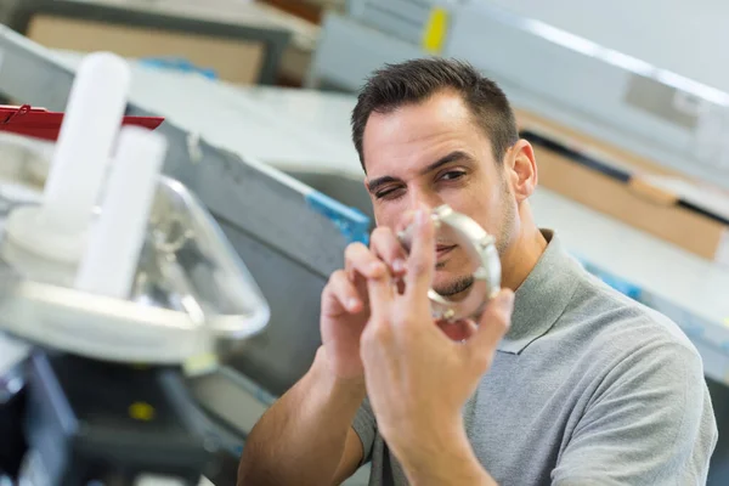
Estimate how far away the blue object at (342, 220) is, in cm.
167.0
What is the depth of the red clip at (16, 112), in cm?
120.8
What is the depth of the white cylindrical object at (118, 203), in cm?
76.3
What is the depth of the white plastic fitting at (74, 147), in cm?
82.5
